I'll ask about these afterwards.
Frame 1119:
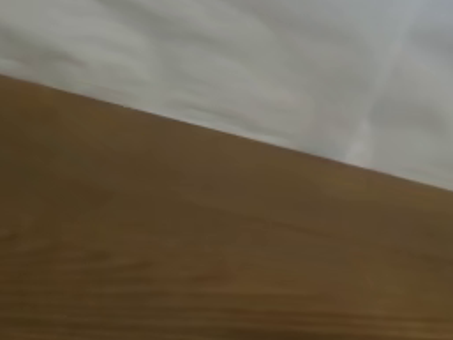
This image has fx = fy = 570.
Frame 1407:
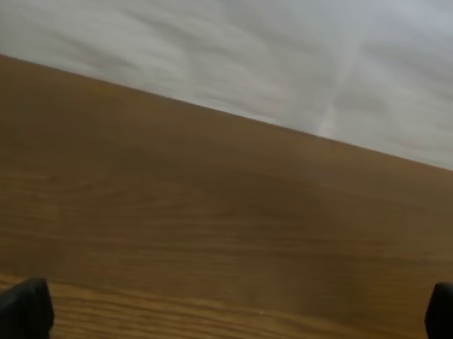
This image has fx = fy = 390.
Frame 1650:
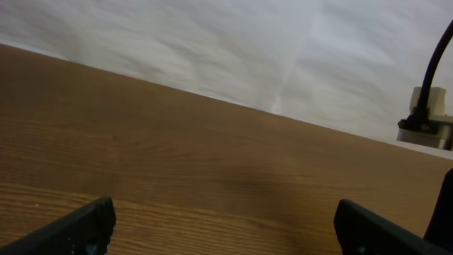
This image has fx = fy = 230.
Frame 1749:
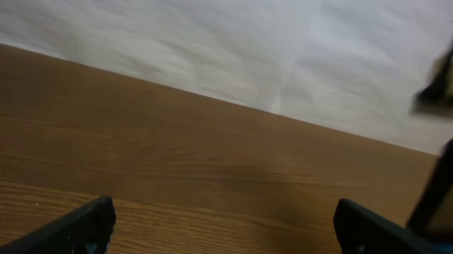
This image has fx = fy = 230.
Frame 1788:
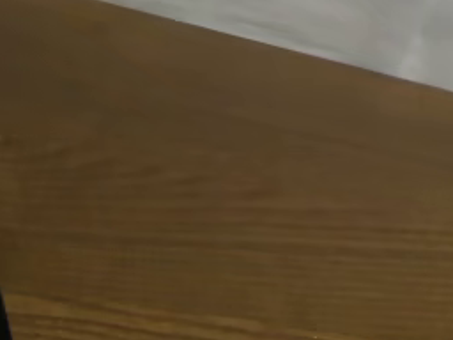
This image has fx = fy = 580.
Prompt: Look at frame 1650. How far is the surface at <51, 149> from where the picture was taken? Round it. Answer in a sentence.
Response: Along the camera's viewing axis, the surface at <51, 149> is 31 cm out.

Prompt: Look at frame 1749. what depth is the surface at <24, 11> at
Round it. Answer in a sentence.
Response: The distance from the camera to the surface at <24, 11> is 50 cm.

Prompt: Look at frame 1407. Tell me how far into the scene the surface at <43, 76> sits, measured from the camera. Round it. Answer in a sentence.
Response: The depth of the surface at <43, 76> is 56 cm.

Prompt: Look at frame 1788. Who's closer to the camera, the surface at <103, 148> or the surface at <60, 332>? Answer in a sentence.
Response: Of the surface at <103, 148> and the surface at <60, 332>, the one in front from the camera's view is the surface at <60, 332>.

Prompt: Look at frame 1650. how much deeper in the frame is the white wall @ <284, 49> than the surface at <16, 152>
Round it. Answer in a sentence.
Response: Along the optical axis, the white wall @ <284, 49> is offset behind the surface at <16, 152> by 30 cm.

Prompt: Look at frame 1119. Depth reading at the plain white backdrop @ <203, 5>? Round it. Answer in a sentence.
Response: Measured from the camera, the plain white backdrop @ <203, 5> is 58 cm away.

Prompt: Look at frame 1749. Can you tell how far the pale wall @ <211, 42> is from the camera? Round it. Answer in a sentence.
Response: The distance between the camera and the pale wall @ <211, 42> comes out to 56 cm.

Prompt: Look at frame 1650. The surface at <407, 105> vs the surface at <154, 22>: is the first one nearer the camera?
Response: no

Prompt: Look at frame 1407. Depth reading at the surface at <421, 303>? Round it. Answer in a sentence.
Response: Measured from the camera, the surface at <421, 303> is 39 cm away.

